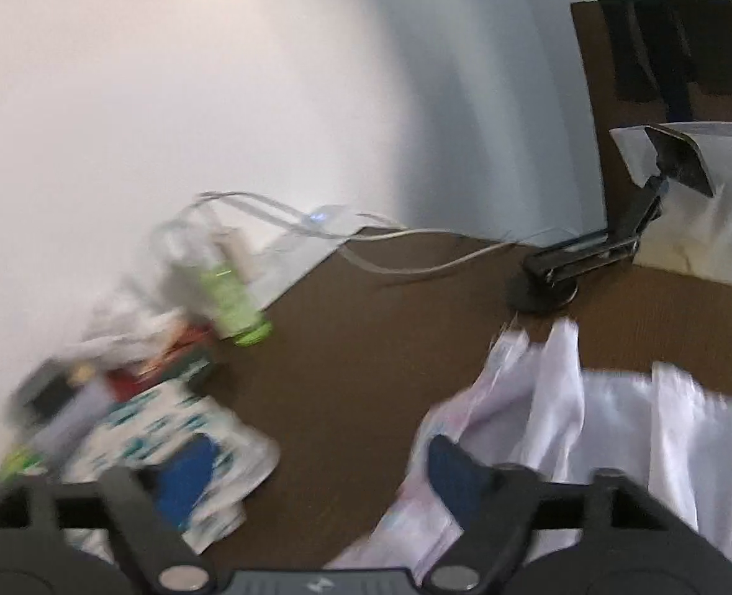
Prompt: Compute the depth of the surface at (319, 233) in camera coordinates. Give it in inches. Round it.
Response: 21

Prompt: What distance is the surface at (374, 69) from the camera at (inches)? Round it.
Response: 24

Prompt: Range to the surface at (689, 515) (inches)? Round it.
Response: 6

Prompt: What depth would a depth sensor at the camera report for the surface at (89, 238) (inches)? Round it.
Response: 16

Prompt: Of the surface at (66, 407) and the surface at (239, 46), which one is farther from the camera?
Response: surface at (239, 46)

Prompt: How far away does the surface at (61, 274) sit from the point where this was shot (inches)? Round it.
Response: 15

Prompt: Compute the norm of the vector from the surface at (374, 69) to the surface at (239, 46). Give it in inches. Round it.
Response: 8

